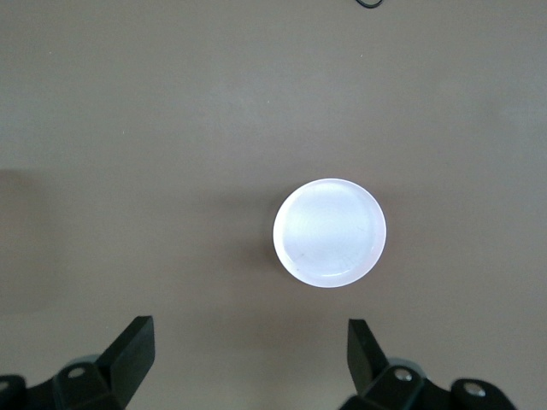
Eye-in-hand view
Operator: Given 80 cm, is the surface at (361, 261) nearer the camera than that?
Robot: yep
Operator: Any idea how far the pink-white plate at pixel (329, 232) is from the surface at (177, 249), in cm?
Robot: Estimated: 26 cm.
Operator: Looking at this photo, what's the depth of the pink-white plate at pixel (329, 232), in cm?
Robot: It's about 56 cm away.
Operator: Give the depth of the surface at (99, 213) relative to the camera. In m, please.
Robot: Roughly 0.56 m from the viewpoint.
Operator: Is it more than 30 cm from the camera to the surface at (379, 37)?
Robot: yep
